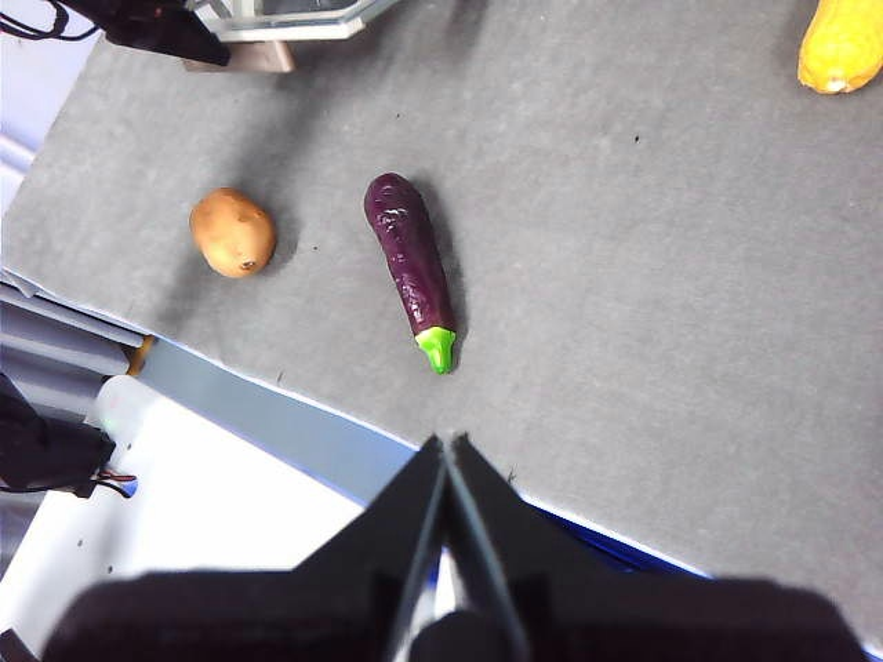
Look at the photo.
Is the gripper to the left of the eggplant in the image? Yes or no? no
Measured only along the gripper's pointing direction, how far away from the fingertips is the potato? 39.3 centimetres
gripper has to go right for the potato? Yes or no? no
